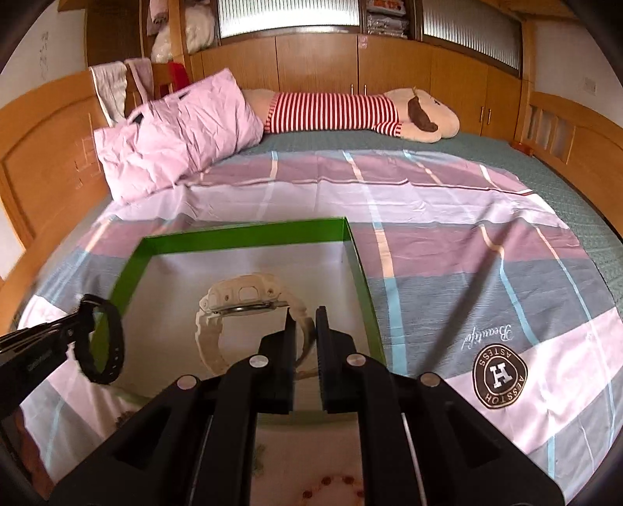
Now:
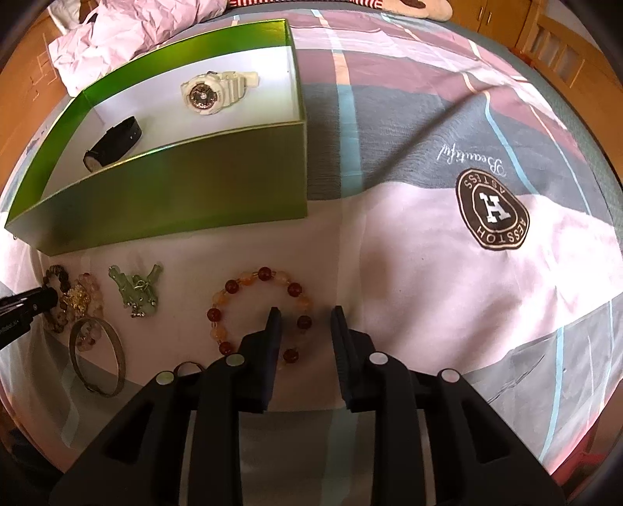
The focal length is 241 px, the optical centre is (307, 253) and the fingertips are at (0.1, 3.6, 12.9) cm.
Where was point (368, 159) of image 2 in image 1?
[412, 362]
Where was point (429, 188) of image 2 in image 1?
[453, 377]
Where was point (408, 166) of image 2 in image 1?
[441, 370]
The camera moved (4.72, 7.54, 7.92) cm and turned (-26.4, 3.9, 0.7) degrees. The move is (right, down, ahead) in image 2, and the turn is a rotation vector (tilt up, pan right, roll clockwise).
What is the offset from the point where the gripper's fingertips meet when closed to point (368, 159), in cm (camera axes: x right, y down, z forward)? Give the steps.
In image 1: (412, 362)
Lens distortion: too large to triangulate
Depth by eye: about 16.8 cm
Right of the camera: about 4.6 cm
Down from the camera: about -7.2 cm
From the fingertips = (right, down, depth) - fingertips = (4.6, -7.2, 16.8) - (0.1, 3.6, 12.9) = (4.5, -10.8, 3.9) cm
If I closed now, would that point be between the fingertips? no
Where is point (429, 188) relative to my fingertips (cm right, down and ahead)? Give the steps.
In image 1: (453, 377)
Lens distortion: too large to triangulate
Depth by eye: about 15.9 cm
Right of the camera: about 9.1 cm
Down from the camera: about -4.9 cm
From the fingertips = (right, down, depth) - fingertips = (9.1, -4.9, 15.9) - (0.1, 3.6, 12.9) = (9.0, -8.5, 3.0) cm
If I closed now, would that point be between the fingertips? no
